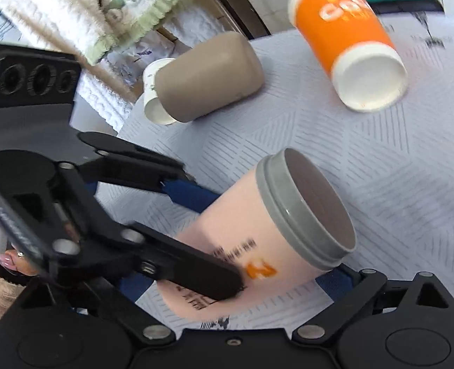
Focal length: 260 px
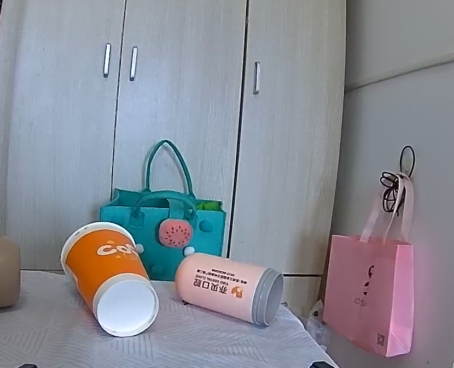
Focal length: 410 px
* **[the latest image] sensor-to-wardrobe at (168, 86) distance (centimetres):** 110.2
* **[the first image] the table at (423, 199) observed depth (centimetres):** 13.0
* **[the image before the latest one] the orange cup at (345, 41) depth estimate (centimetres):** 15.5
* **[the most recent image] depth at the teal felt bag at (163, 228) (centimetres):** 90.7
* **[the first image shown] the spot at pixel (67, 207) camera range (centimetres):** 9.3
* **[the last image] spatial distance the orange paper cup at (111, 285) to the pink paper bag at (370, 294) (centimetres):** 75.5
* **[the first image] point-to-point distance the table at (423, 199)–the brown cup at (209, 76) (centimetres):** 21.6
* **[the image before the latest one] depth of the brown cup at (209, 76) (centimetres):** 24.5
